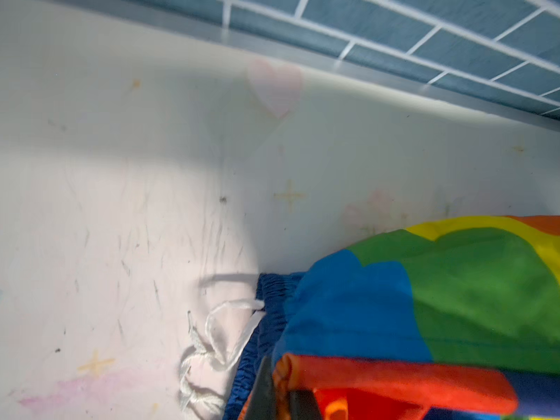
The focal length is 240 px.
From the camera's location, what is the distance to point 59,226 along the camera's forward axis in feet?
0.55

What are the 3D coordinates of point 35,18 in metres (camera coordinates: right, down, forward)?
(-0.172, -0.126, 0.177)

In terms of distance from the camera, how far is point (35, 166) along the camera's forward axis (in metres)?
0.17

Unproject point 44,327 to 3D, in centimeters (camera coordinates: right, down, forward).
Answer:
(-16.6, 7.7, 16.1)

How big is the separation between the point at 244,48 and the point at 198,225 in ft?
0.51

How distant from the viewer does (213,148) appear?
20.5 centimetres

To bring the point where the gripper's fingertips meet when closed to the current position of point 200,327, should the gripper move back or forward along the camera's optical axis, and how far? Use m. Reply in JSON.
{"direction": "forward", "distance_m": 0.100}

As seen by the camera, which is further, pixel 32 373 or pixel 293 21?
pixel 293 21

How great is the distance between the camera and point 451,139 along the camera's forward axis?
0.946 feet

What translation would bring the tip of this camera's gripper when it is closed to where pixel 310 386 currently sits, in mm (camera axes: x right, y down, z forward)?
(11, 0, -13)

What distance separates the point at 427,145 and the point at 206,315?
0.29m

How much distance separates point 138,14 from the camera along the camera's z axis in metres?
0.20

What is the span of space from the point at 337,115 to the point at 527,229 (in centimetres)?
18.1

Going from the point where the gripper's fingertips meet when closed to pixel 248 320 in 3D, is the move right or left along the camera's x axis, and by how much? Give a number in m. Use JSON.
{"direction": "left", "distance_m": 0.027}

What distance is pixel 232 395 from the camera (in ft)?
0.62

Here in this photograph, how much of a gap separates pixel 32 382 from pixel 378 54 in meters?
0.39

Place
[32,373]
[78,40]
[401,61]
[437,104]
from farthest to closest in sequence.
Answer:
[437,104]
[401,61]
[78,40]
[32,373]

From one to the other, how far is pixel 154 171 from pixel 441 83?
0.32 meters

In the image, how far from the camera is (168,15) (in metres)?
0.20

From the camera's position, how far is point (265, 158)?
0.22 m

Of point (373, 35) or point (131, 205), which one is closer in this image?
point (131, 205)

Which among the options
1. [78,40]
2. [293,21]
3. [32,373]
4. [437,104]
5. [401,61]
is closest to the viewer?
[32,373]

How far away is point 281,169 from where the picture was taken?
0.22 metres

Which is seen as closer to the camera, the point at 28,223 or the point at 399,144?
the point at 28,223

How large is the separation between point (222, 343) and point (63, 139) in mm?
189

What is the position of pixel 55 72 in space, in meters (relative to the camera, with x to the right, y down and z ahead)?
(-0.162, -0.092, 0.177)

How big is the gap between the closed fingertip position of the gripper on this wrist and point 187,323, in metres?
0.13
